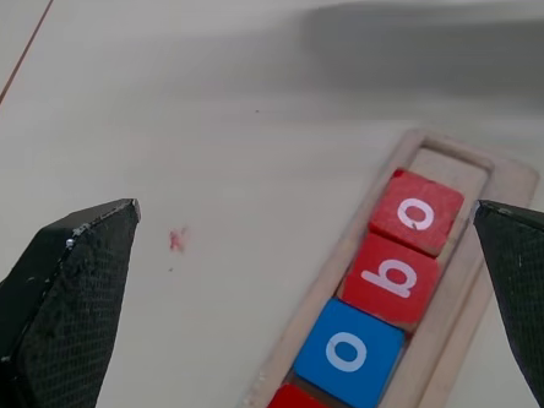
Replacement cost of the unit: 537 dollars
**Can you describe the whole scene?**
A light wooden tray lies at an angle on a white surface, with a row of red and blue blocks marked with white letters inside it. Black gripper fingers come in from the left and right edges. There is a small red mark on the surface and a soft shadow toward the top right.

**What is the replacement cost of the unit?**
537 dollars

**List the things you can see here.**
A wooden tray, red and blue letter blocks, two black gripper fingers and a white surface with a small red mark.

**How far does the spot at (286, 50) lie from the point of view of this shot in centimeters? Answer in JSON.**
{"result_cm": 26.5}

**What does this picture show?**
It shows a wooden tray holding red and blue letter blocks on a white surface, seen between two black gripper fingers.

